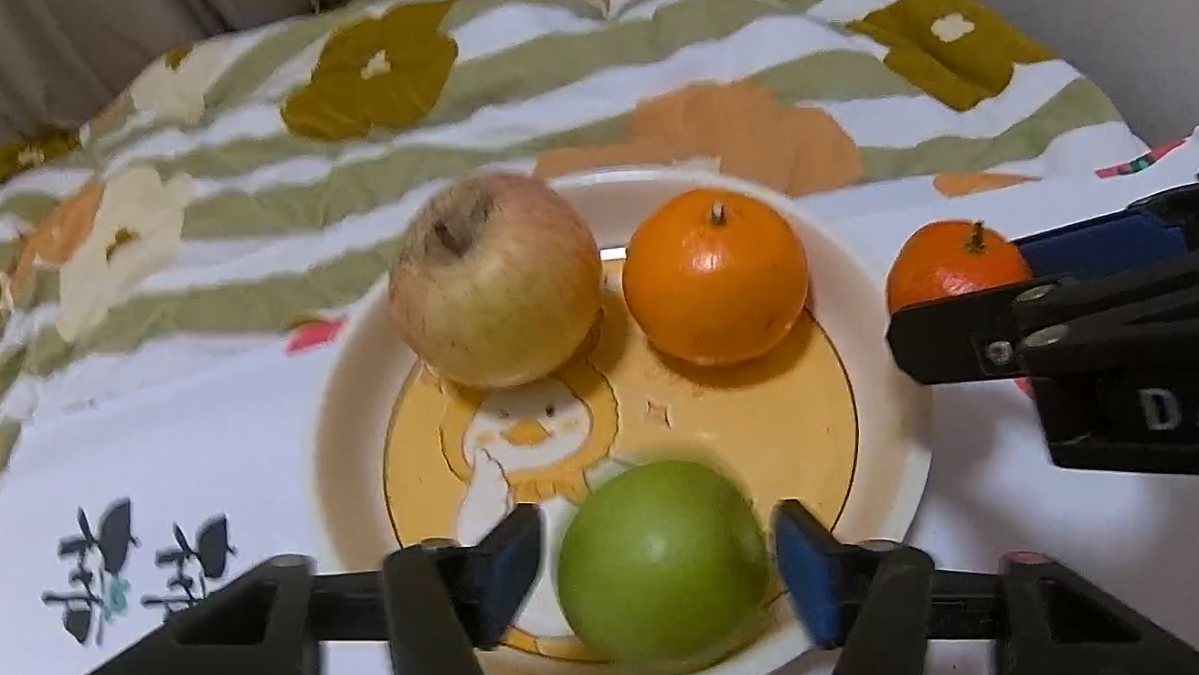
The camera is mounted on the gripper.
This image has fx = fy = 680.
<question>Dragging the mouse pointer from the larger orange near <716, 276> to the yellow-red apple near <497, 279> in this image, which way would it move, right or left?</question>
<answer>Left.</answer>
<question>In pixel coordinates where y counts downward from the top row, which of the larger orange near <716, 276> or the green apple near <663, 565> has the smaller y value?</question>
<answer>The larger orange.</answer>
